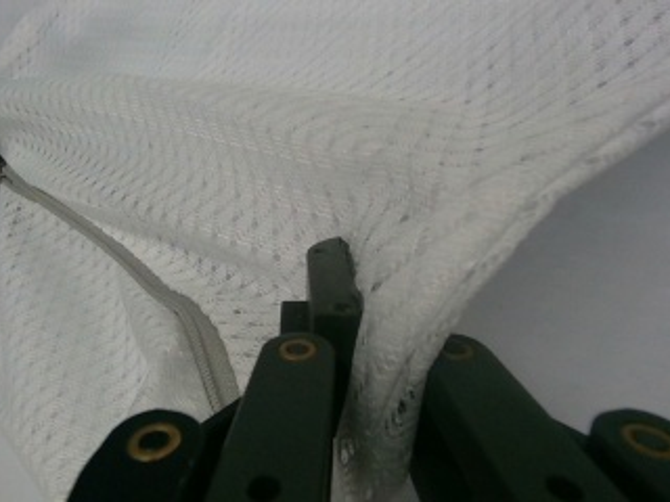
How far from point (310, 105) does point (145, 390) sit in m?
0.108

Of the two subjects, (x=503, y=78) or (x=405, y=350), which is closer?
(x=405, y=350)

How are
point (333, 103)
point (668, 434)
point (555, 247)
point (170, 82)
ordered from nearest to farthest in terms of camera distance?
point (668, 434) < point (555, 247) < point (333, 103) < point (170, 82)

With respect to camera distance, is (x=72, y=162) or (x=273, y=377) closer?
(x=273, y=377)

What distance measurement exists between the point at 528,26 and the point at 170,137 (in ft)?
0.434

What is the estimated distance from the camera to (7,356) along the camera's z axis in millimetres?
188

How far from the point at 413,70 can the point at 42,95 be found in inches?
7.32

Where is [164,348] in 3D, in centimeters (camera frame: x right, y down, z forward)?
(-5.2, 3.0, 13.6)

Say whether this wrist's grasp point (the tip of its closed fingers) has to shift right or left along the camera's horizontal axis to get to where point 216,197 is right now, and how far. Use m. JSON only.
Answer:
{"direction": "left", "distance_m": 0.045}

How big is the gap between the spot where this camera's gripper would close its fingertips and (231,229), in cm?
5.6

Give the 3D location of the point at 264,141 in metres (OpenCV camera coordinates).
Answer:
(-0.025, -0.039, 0.159)

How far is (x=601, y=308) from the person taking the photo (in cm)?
11.1

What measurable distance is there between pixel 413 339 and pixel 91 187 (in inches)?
6.87

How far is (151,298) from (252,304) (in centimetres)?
4.5

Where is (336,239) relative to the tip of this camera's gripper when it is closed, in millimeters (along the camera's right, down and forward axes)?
(-2, -9, 1)

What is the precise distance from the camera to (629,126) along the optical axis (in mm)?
86

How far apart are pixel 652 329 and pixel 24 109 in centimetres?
27.3

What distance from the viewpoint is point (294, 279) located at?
0.417 feet

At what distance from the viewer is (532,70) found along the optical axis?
11.5 centimetres

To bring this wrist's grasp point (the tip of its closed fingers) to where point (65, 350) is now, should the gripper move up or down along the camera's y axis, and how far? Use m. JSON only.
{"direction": "down", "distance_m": 0.033}

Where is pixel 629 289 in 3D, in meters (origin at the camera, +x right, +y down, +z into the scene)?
(0.069, 0.009, 0.110)

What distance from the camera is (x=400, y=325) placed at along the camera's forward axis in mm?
77

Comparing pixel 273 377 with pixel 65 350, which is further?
pixel 65 350

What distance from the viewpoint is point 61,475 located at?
0.155 meters

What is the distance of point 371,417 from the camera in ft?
0.248

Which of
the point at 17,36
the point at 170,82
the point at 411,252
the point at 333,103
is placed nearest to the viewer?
the point at 411,252

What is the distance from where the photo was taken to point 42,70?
27.8 centimetres
